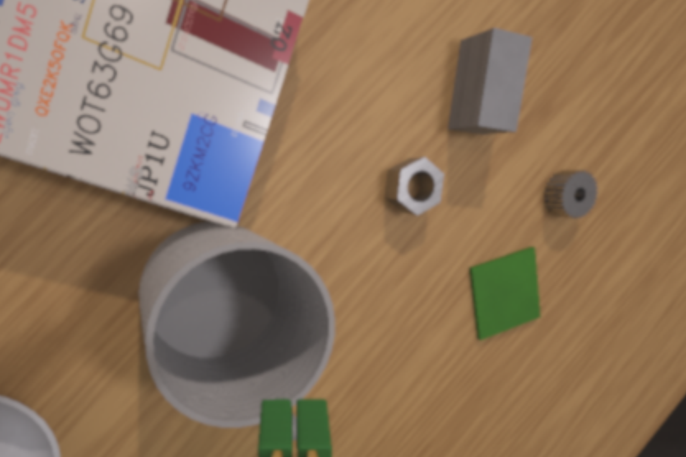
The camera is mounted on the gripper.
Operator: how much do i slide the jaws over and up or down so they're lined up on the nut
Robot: right by 9.0 cm; up by 0.7 cm
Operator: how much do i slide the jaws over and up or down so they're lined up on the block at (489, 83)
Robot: right by 12.2 cm; up by 7.5 cm
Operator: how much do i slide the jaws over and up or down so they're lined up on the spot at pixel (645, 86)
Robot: right by 27.8 cm; up by 6.7 cm
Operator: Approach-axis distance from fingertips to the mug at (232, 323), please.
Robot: 15.0 cm
